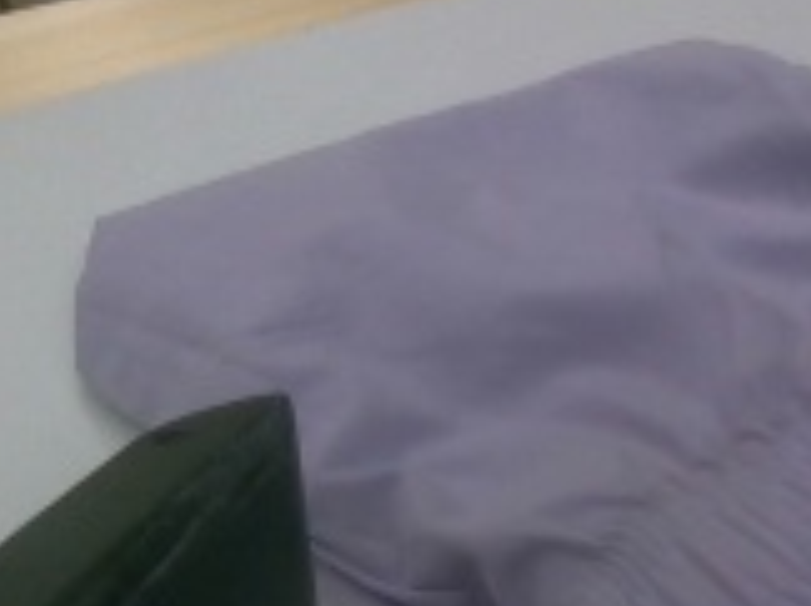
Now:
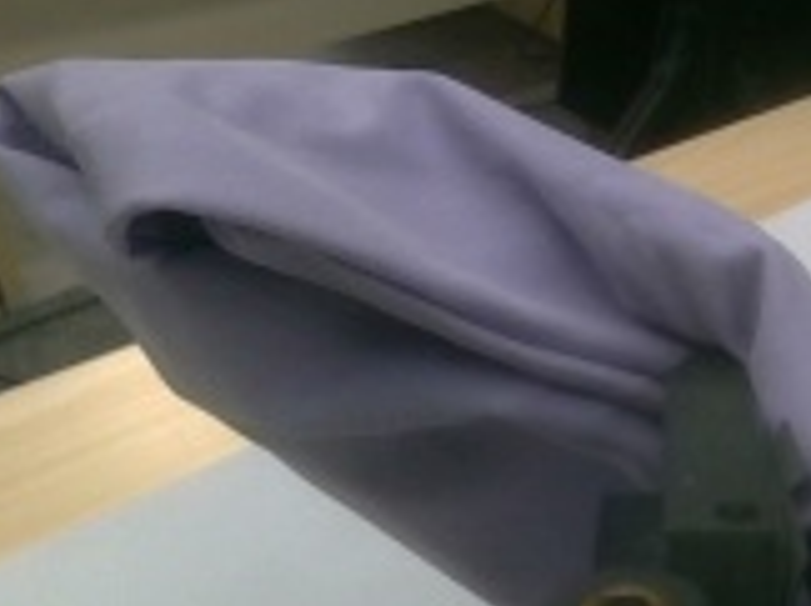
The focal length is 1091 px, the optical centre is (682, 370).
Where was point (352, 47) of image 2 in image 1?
out of view
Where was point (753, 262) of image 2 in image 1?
moved
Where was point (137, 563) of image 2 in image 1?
[92, 137]
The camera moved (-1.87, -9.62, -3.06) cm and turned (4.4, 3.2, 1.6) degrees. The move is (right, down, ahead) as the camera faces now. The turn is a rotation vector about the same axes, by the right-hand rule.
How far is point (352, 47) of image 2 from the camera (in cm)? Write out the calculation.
Same point in image 1: out of view, so can't triangulate
Depth by eye ≈ 204.1 cm
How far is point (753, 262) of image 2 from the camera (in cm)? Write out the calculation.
Same point in image 1: it moved, so can't triangulate
Depth by eye ≈ 10.1 cm
